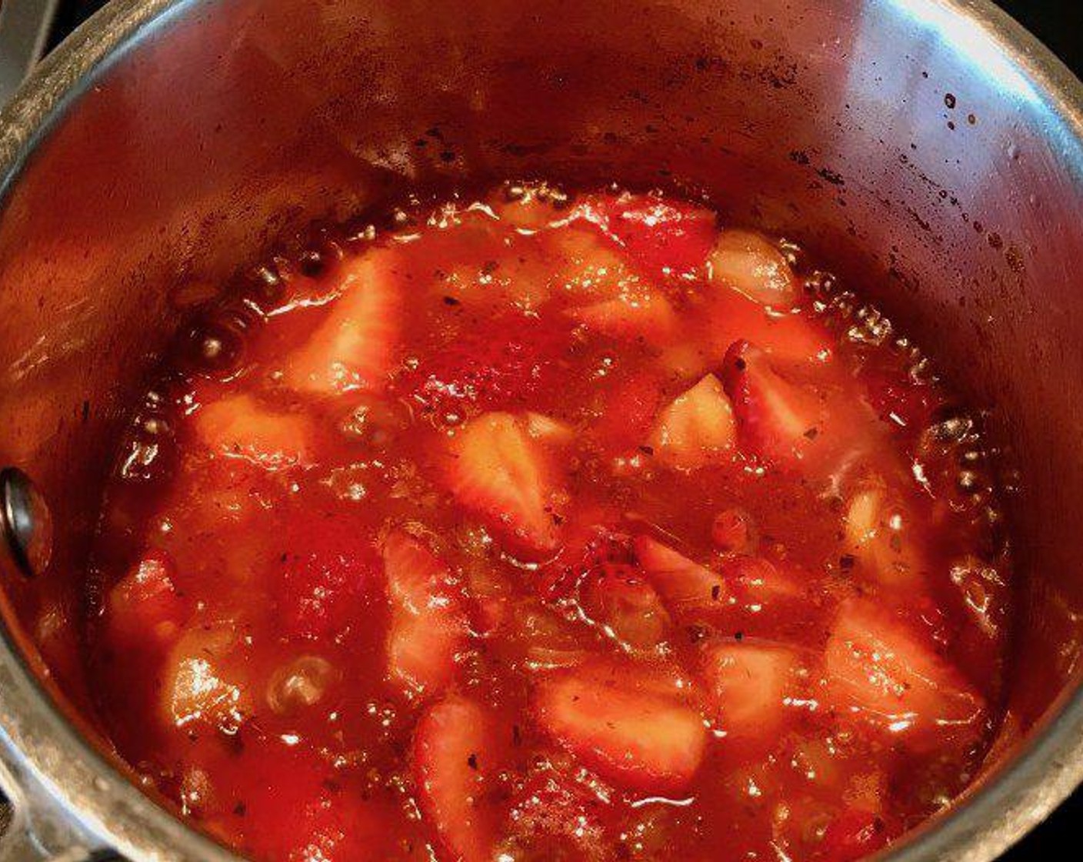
How far is the chopped strawberry chunk at pixel (624,728) from where the picture was taken? In inches, please. Round it.
Answer:
12in.
The chopped strawberry chunk at pixel (624,728) — how long is it? In inches, please. Round it.
Answer:
1in.
